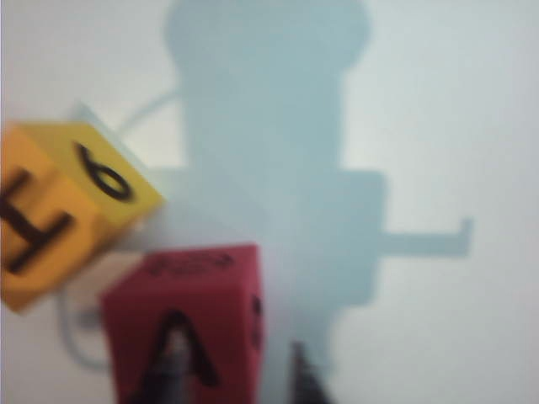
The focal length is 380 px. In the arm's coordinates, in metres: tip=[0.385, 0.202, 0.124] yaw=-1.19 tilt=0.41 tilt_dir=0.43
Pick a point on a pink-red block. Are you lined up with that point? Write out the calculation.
Pink-red block: pixel (186, 312)
Where the gripper would land: (252, 292)
Error right in the picture ≈ -0.021 m
Error up in the picture ≈ -0.004 m
Picture right, in the arm's axes = (cos(yaw), sin(yaw)) = (cos(-1.19), sin(-1.19)) = (0.372, -0.928)
Picture up, in the arm's axes = (-sin(yaw), cos(yaw)) = (0.928, 0.372)
Move = error right * picture right + error up * picture up = -0.021 * (0.372, -0.928) + (-0.004) * (0.928, 0.372) = (-0.012, 0.018) m
Target = tip + move = (0.385, 0.202) + (-0.012, 0.018) = (0.373, 0.220) m
Distance to move = sqrt((-0.012)^2 + 0.018^2) = 0.022 m
Lined up (within 0.02 m)? 0.022 >= 0.02, so no
